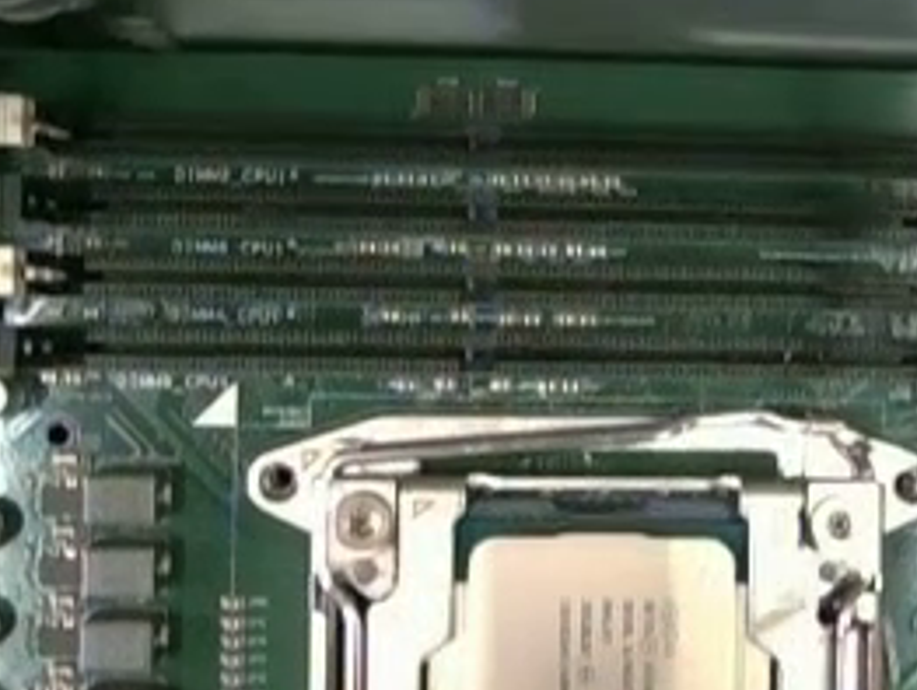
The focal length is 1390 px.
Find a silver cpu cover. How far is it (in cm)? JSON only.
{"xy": [607, 660], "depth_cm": 19.7}
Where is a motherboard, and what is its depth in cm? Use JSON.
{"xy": [148, 499], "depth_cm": 19.4}
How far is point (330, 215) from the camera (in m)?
0.20
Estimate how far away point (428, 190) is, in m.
0.20
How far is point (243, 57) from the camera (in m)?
0.20
